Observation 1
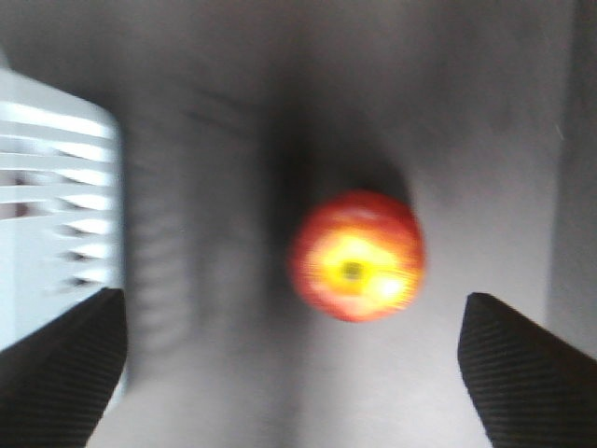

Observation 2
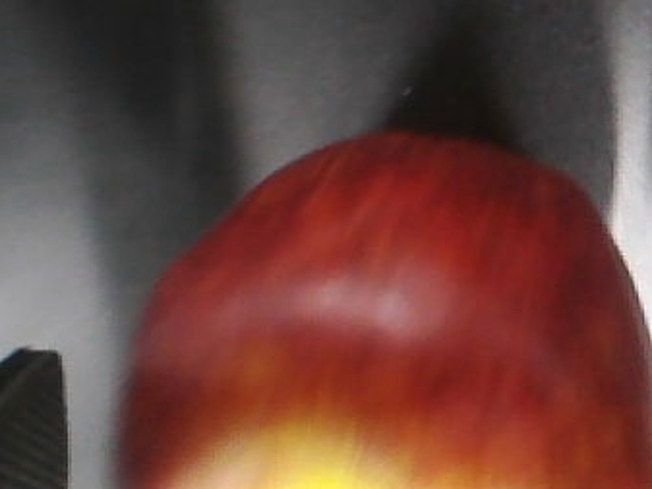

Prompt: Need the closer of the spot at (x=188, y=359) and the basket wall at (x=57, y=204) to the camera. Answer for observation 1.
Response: The basket wall at (x=57, y=204).

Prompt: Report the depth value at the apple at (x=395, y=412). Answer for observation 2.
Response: 100 mm.

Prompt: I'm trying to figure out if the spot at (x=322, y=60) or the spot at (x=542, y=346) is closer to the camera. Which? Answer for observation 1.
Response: The spot at (x=542, y=346).

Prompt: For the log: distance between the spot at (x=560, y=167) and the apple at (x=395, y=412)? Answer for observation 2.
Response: 79 mm.

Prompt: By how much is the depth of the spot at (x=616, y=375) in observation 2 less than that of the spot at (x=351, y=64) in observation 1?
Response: 199 mm.

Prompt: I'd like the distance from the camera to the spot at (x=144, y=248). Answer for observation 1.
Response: 338 mm.

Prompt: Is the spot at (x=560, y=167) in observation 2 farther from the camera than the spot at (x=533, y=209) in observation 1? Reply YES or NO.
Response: NO.

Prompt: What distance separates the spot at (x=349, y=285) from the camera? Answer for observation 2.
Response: 106 mm.

